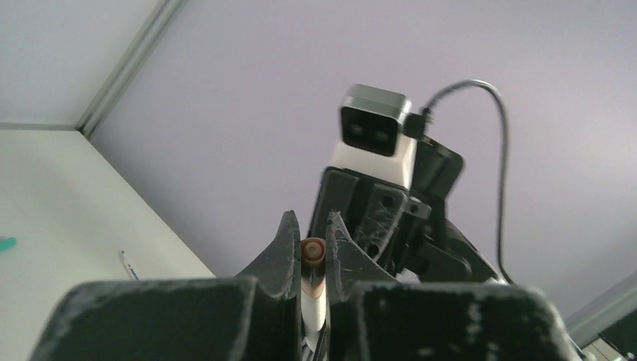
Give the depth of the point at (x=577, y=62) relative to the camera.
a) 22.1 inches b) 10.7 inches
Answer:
a)
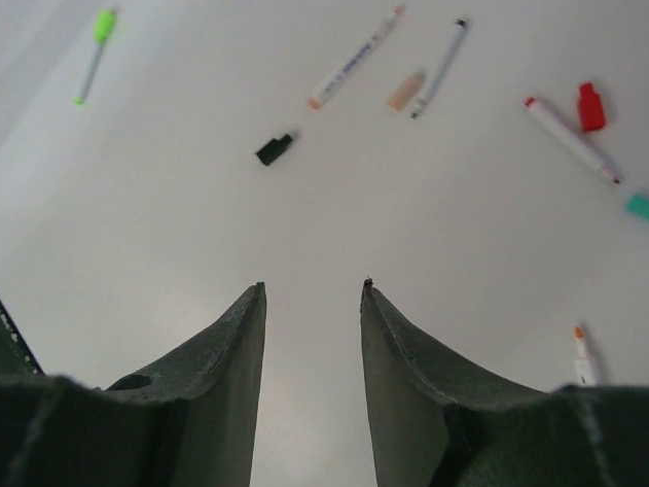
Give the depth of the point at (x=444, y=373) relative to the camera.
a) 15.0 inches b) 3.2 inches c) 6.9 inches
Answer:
b)
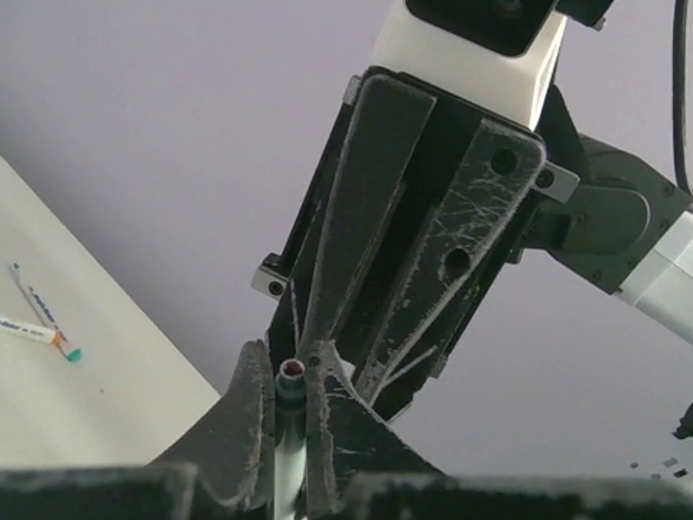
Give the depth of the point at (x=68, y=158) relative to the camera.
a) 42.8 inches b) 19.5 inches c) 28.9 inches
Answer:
c)
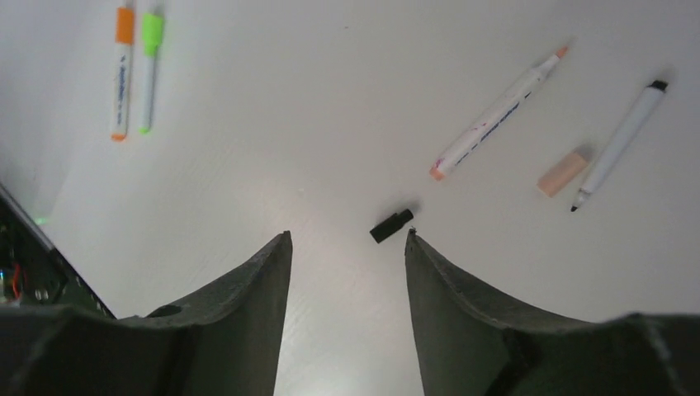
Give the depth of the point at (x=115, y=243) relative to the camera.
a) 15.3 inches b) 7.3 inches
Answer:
a)
